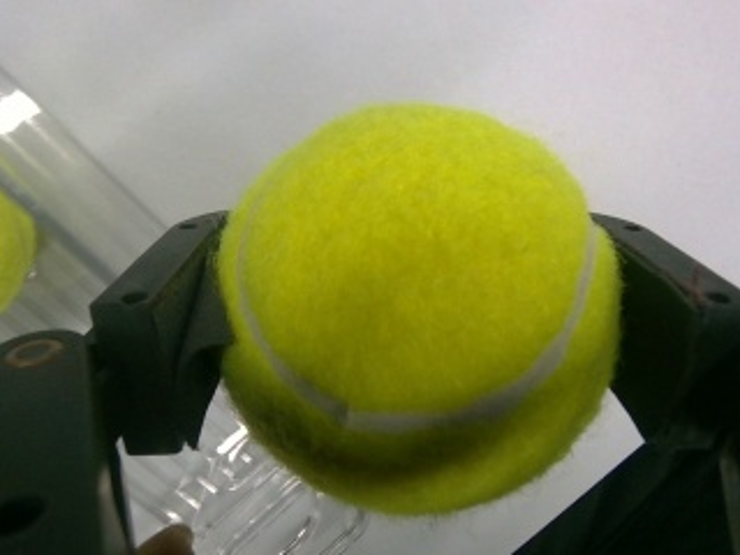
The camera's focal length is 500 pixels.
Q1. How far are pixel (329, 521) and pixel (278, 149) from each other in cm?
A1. about 16.5 centimetres

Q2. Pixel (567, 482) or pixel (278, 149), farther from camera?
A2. pixel (567, 482)

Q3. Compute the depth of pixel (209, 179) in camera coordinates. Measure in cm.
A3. about 19.0 centimetres

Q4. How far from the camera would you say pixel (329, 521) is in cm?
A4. about 22.8 centimetres

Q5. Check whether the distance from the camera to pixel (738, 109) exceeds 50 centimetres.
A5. no

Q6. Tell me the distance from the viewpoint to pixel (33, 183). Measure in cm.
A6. about 18.2 centimetres

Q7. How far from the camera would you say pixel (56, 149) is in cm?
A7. about 18.1 centimetres

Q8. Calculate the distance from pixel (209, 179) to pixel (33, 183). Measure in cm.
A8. about 6.2 centimetres

